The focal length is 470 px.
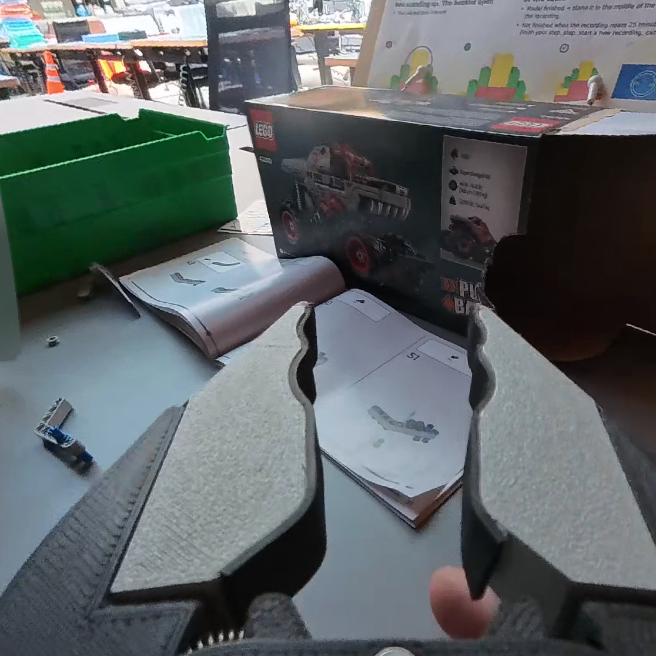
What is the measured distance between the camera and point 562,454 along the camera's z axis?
0.077m

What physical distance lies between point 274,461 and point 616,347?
303mm

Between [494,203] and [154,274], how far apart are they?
0.332 m

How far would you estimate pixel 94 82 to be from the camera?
5.413 m

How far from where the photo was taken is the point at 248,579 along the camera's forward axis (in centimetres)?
6.5

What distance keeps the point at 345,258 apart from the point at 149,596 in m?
0.351

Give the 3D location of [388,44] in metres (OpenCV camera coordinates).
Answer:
(0.062, -0.272, 0.471)

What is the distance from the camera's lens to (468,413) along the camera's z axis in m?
0.271

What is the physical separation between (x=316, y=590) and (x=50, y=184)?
1.364 ft

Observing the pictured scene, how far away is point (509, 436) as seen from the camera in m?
0.082

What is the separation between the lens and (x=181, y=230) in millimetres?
554

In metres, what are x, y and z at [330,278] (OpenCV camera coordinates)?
(0.005, -0.039, 0.398)

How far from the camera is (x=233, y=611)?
64 millimetres

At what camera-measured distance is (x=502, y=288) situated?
335mm

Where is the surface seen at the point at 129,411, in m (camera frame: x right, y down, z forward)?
(-0.124, 0.055, 0.322)

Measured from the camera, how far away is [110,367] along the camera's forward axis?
0.366 meters
